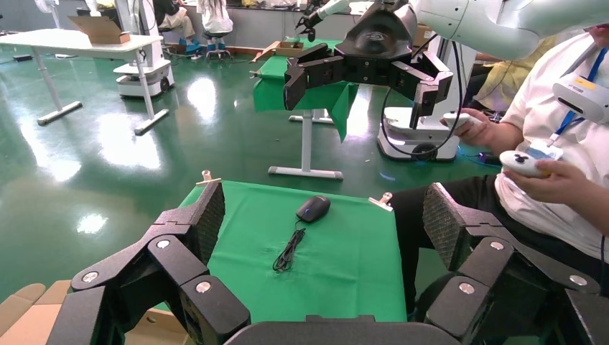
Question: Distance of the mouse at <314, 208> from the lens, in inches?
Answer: Approximately 33.1in.

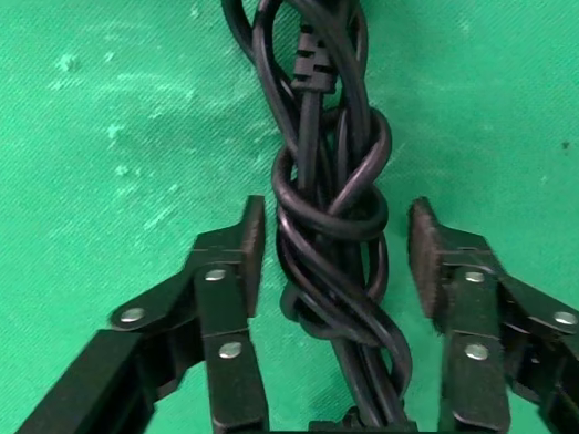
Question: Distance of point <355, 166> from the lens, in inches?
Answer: Approximately 6.1in.

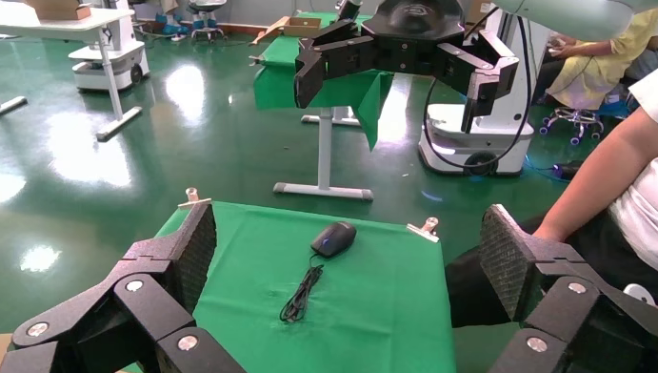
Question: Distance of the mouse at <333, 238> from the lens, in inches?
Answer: Approximately 32.9in.

